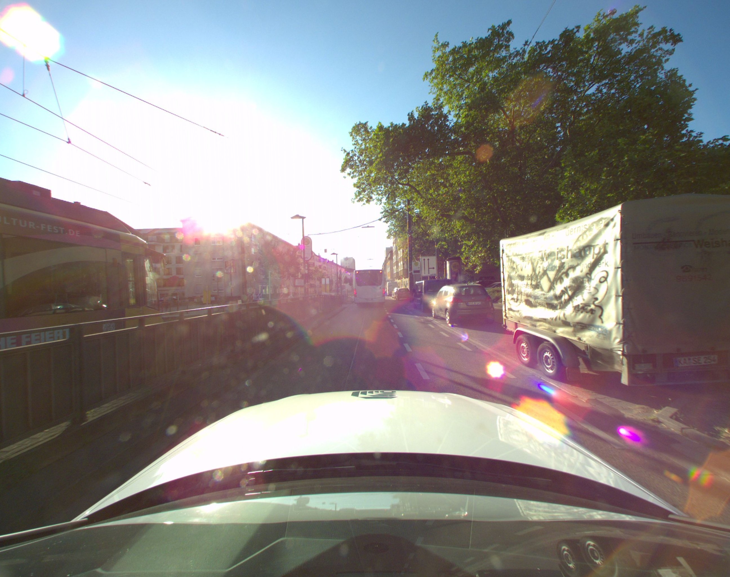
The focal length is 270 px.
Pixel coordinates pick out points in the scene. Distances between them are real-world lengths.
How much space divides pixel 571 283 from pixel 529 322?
138 cm

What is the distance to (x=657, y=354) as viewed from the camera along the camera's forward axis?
3.36m

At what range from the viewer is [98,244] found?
5565 mm

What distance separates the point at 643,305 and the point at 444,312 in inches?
315

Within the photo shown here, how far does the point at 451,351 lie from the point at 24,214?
8243 millimetres

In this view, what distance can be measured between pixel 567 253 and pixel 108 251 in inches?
342

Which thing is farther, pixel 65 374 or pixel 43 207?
pixel 43 207

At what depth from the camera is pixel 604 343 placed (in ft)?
11.7

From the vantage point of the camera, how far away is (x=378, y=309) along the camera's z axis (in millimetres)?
20228

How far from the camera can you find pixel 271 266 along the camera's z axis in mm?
35562

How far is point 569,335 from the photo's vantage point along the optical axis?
4207mm

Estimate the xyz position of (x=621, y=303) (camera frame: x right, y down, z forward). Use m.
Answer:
(3.07, 0.20, 3.33)

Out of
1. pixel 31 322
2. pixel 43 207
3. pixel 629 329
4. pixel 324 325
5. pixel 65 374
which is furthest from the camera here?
pixel 324 325

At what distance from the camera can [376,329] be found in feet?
33.4

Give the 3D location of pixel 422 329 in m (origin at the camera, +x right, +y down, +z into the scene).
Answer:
(1.95, 1.54, 10.08)

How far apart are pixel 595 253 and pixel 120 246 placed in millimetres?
8946

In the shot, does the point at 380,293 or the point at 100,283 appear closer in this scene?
the point at 100,283

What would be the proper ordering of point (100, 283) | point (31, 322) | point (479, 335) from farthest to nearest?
point (479, 335) > point (100, 283) > point (31, 322)

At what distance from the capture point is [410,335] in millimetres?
8849

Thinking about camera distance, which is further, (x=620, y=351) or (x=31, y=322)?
(x=31, y=322)

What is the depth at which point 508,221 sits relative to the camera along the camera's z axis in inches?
775

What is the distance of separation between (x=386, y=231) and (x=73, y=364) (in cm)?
3560

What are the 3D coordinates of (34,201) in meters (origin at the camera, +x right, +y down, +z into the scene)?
(-5.74, -1.43, 4.67)
